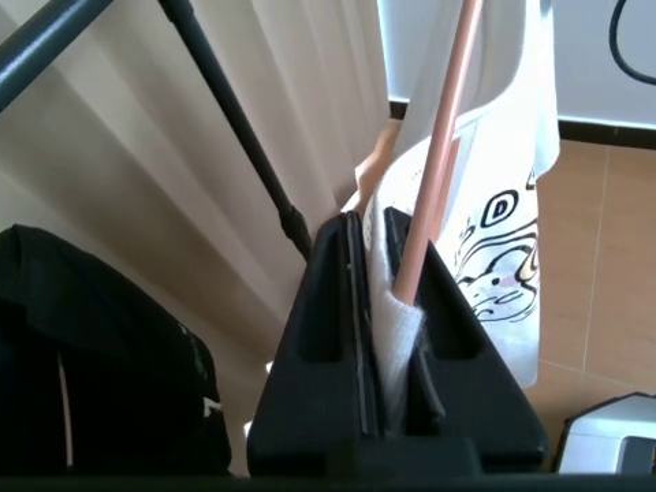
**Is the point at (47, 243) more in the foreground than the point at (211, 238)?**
Yes

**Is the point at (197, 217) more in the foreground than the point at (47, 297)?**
No

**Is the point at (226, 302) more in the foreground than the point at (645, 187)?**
Yes

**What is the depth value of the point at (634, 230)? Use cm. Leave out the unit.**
127.9

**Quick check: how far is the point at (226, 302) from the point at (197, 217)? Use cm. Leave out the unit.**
23.9

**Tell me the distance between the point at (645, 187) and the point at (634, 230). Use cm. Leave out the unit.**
16.2

